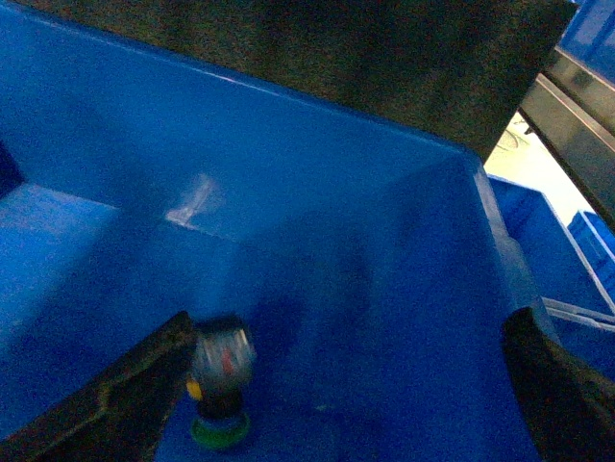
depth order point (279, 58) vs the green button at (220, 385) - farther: Point (279, 58)
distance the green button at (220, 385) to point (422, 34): 27 centimetres
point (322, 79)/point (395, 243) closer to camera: Point (322, 79)
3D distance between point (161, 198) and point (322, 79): 19 centimetres
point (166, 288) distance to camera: 33 centimetres
